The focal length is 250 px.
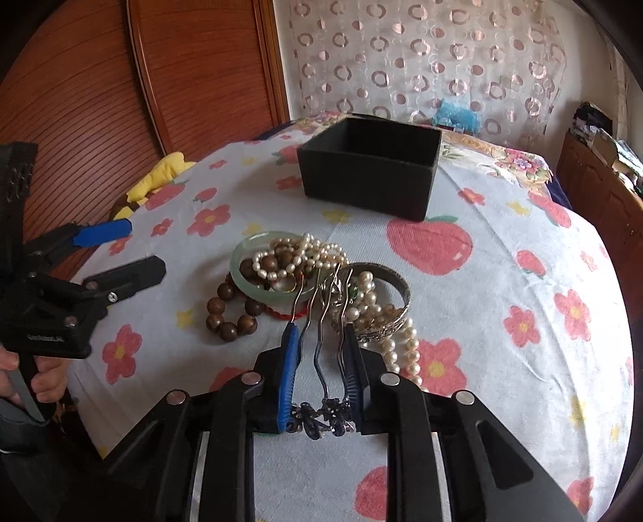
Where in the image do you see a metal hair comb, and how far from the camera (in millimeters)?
(336, 413), 92 millimeters

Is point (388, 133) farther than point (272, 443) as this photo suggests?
Yes

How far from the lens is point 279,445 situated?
11.0cm

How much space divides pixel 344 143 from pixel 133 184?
82.1 centimetres

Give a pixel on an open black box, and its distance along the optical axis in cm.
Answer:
(370, 169), 19.8 cm

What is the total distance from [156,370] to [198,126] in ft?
3.331

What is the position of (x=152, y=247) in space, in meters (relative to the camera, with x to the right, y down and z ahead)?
(-0.197, -0.027, 0.241)

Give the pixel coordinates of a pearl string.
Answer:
[409, 353]

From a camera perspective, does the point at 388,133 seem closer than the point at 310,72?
Yes

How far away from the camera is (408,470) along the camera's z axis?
0.130ft

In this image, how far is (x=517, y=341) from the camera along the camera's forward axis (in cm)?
12.8

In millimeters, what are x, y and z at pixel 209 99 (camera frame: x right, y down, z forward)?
(-471, -728, 788)

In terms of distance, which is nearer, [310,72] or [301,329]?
[301,329]

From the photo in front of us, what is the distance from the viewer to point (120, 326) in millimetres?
170

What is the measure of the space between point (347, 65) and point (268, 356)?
2.255 metres

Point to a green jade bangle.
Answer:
[245, 281]

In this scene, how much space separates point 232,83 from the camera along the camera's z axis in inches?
33.46

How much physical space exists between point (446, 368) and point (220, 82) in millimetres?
1226

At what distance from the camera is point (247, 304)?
0.161 metres

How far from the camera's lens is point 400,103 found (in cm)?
160.8

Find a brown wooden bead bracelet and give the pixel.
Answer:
(231, 317)

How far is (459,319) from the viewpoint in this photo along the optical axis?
14.8 cm

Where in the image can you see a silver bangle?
(397, 304)
